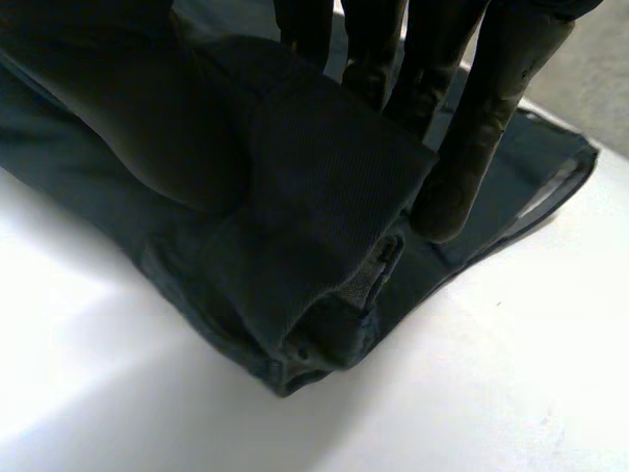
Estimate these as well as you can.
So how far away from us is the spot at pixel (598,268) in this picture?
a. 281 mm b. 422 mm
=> a.
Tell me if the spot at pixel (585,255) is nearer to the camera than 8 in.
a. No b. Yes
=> a.
